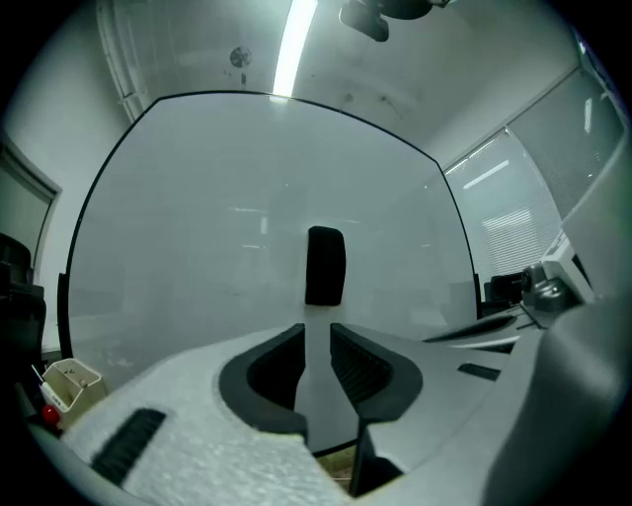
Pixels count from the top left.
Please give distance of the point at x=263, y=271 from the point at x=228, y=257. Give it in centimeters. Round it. Around 5 centimeters.
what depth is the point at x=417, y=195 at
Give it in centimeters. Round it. Around 37 centimeters.
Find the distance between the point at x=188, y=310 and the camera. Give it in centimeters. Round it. Around 15 centimeters.
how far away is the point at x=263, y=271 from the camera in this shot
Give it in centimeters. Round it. Around 19 centimeters.
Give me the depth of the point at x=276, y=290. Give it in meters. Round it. Around 0.19 meters.
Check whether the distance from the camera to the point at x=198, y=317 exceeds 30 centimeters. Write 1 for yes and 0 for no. 0
